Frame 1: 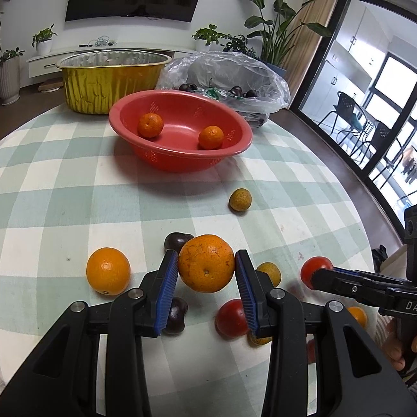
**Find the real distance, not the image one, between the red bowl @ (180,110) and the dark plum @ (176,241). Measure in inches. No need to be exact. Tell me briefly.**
roughly 10 inches

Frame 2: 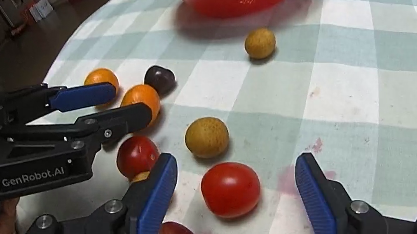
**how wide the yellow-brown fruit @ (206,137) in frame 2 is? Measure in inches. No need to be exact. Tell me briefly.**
My estimate is 1 inch.

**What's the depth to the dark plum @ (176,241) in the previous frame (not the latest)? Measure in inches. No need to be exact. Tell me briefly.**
Somewhere near 7 inches.

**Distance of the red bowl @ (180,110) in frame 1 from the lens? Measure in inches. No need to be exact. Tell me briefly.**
Looks like 12 inches.

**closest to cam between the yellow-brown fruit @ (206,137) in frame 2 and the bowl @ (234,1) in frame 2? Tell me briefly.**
The yellow-brown fruit, by the look of it.

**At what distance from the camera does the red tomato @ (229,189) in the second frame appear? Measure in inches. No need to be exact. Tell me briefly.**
About 5 inches.

